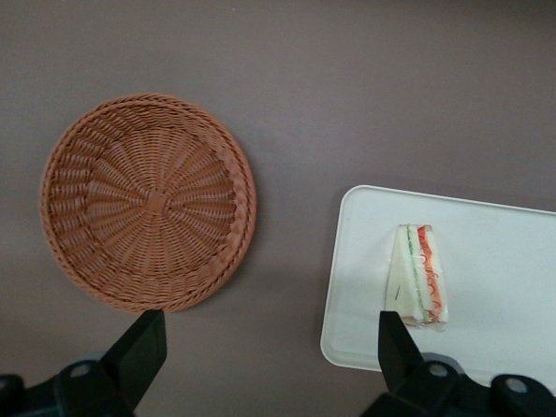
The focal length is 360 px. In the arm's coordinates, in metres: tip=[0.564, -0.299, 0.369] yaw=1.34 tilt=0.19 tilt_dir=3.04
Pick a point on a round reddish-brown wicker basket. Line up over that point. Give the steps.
Round reddish-brown wicker basket: at (148, 206)
Going straight down, the gripper lands at: (298, 240)
Error right in the image ≈ -0.215 m
Error up in the image ≈ 0.051 m
Image right, in the arm's axes = (cos(yaw), sin(yaw)) = (cos(1.34), sin(1.34)) = (0.229, 0.973)
Image up, in the arm's axes = (-sin(yaw), cos(yaw)) = (-0.973, 0.229)
Move = error right × image right + error up × image up = -0.215 × (0.229, 0.973) + 0.051 × (-0.973, 0.229) = (-0.099, -0.198) m
New position = tip + move = (0.564, -0.299) + (-0.099, -0.198) = (0.465, -0.497) m
Length of the move = √((-0.099)² + (-0.198)²) = 0.221 m
Already lined up (within 0.02 m)? 0.221 ≥ 0.02, so no
